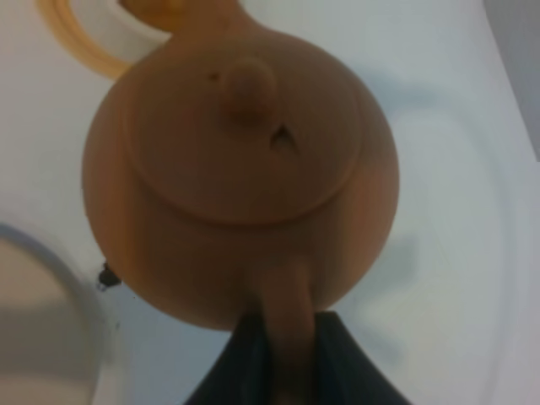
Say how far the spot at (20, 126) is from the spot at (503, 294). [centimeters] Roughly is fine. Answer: Approx. 28 centimetres
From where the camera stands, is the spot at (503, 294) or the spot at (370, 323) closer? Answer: The spot at (370, 323)
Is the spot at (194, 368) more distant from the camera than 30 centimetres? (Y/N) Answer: N
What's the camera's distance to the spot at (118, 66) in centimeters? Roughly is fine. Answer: Approx. 19 centimetres
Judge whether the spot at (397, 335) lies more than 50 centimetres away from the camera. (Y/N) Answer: N
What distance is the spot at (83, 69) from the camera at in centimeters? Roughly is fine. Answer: Approx. 19 centimetres
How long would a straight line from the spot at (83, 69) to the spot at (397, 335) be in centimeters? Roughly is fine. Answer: Approx. 20 centimetres
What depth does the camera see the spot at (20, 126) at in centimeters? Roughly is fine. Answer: Approx. 18 centimetres
